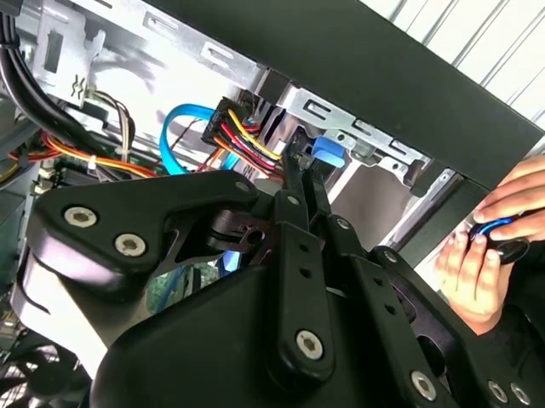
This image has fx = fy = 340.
Operator: Find the distance between the surface at column 86, row 304 and the camera. I need it in centimetres. Just the number.
Robot: 6.7
Operator: Can you tell how far the surface at column 467, row 355 is from the camera? I need it in centimetres. Just the number.
Robot: 8.5
Operator: Estimate depth: the surface at column 250, row 299. I need it in centimetres. Just the number.
Robot: 7.8
Operator: I'd like the distance from the camera to the surface at column 187, row 164. I need it in centimetres. Just the number.
Robot: 34.1
Operator: Tell me the distance between the camera and the surface at column 104, row 318. I need it in centimetres. Just the number.
Robot: 6.7
Operator: Tell me the distance between the camera and the surface at column 377, row 105. I need it in centimetres. Just the number.
Robot: 14.3
Operator: Any idea how far the surface at column 467, row 355 is from the surface at column 250, row 299? I need it in centimetres. Just the number.
Robot: 5.8
Operator: How distant is the surface at column 377, row 105 from the surface at column 187, row 164? I need it in centimetres. Just the number.
Robot: 23.7
